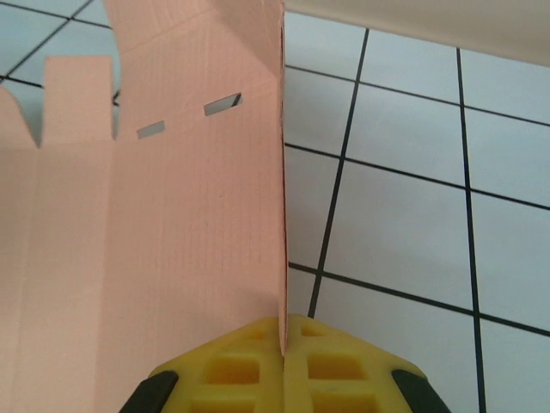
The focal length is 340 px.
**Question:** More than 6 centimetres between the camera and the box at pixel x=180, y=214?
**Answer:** Yes

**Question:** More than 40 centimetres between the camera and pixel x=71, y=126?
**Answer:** No

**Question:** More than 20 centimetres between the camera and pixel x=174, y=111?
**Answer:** No

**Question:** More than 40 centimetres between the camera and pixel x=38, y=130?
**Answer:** No

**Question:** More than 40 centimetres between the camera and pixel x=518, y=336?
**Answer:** No

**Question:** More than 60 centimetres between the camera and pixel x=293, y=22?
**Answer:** No

